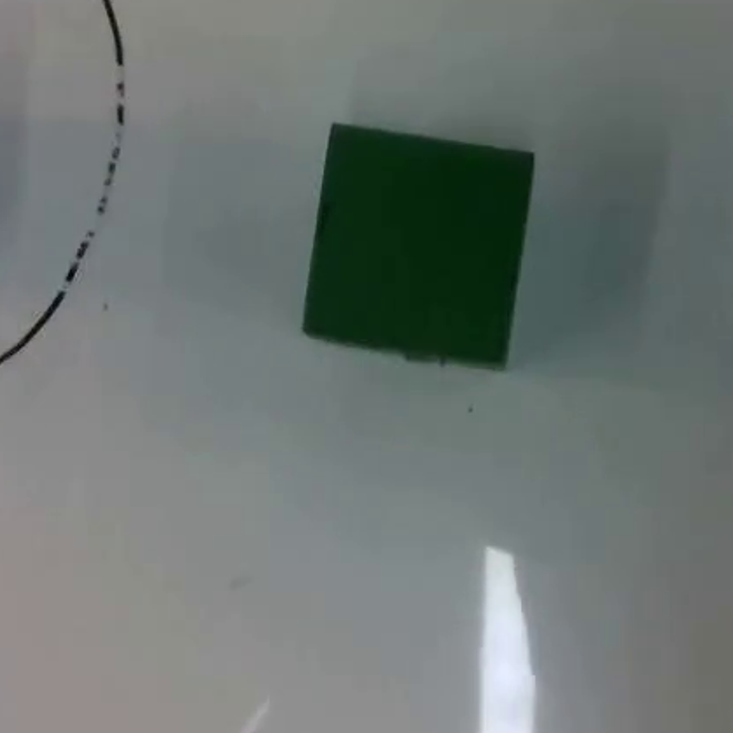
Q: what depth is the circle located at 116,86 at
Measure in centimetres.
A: 30.3 centimetres.
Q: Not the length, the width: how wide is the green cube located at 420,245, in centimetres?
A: Best guess: 4.8 centimetres.
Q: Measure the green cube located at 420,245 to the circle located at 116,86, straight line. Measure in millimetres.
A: My estimate is 118 millimetres.
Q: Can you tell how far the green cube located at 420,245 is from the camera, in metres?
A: Roughly 0.244 metres from the viewpoint.
